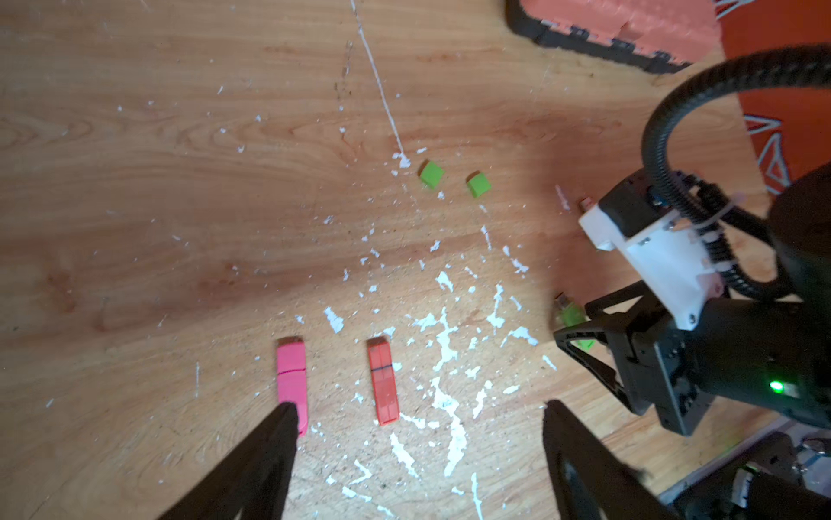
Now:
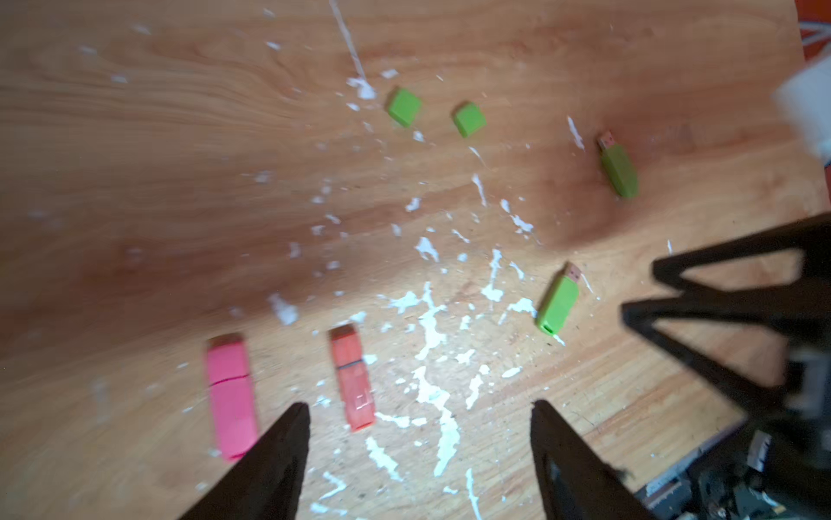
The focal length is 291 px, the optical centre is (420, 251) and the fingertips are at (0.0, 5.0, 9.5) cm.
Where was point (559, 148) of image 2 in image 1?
[549, 209]
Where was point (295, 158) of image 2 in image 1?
[352, 208]
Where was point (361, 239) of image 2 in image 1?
[395, 270]
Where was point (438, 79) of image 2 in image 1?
[457, 155]
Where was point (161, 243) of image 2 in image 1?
[253, 264]
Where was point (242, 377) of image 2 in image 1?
[301, 370]
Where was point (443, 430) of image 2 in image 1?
[453, 434]
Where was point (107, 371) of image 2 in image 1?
[205, 357]
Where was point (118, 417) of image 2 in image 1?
[207, 395]
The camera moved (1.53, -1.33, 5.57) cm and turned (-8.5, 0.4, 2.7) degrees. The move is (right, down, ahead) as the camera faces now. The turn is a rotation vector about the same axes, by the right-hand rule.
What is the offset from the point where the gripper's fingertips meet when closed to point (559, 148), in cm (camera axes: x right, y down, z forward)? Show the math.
Same point in image 1: (549, 209)
Lens distortion: small
Corrected for the turn = (549, 209) rotated by (8.5, -0.4, -2.7) degrees = (548, 158)
Parallax in x = 548 - 559 = -11 px
Pixels from centre = 548 - 420 = 128 px
Depth = (focal length * move right - pixels from centre * move ahead) / parallax = (291 * 1.53 - 128 * 5.57) / (-11) = (445.23 - 712.96) / (-11) = -267.73 / (-11) = 24.3 cm
Right of the camera ~ 11.7 cm
Down from the camera ~ -8.0 cm
Offset = (right, down, depth) - fingertips = (11.7, -8.0, 24.3) - (0.0, 5.0, 9.5) = (11.7, -13.0, 14.8) cm
Between the fingers? no
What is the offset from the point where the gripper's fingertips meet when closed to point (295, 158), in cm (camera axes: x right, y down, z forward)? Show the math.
Same point in image 1: (352, 208)
Lens distortion: small
Corrected for the turn = (352, 208) rotated by (8.5, -0.4, -2.7) degrees = (345, 166)
Parallax in x = 345 - 295 = 50 px
Pixels from centre = 345 - 420 = -75 px
Depth = (focal length * move right - pixels from centre * move ahead) / parallax = (291 * 1.53 - (-75) * 5.57) / 50 = (445.23 - (-417.75)) / 50 = 862.98 / 50 = 17.3 cm
Right of the camera ~ -7.4 cm
Down from the camera ~ -5.2 cm
Offset = (right, down, depth) - fingertips = (-7.4, -5.2, 17.3) - (0.0, 5.0, 9.5) = (-7.4, -10.2, 7.8) cm
Between the fingers? no
